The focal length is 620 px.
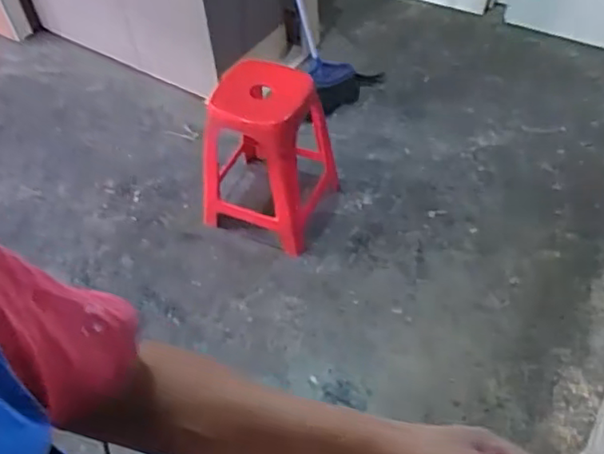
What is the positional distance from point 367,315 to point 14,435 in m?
1.48

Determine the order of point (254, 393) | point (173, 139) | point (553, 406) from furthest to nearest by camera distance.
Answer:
point (173, 139) → point (553, 406) → point (254, 393)

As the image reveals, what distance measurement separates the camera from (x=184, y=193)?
199.1 cm

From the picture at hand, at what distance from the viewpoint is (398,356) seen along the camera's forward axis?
163.5 centimetres

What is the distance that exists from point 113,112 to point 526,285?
1.52 m

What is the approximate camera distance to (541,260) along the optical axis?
177.1cm

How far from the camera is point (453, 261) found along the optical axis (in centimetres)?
179.2

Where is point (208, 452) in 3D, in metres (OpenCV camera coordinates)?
(-0.073, 0.177, 0.486)

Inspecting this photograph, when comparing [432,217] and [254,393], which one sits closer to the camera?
[254,393]

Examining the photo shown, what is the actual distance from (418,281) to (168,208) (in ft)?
2.67

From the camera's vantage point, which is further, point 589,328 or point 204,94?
point 204,94

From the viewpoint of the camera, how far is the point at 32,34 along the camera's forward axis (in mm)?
2428

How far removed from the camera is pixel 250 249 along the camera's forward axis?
6.088 ft

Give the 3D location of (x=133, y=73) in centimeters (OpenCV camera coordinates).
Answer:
(-64.2, -58.4, 235.3)

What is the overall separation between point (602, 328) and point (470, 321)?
1.081 feet

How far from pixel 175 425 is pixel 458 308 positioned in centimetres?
134.4

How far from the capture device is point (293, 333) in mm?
1680

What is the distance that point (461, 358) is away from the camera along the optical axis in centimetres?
161.6

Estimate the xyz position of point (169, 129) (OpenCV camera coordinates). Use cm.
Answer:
(-47.0, -34.5, 219.0)

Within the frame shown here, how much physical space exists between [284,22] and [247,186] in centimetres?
72.3

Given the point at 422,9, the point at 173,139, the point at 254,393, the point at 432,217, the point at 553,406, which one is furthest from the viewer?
the point at 422,9

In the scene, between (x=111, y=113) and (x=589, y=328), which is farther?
(x=111, y=113)

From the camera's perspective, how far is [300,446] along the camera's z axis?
0.48 m
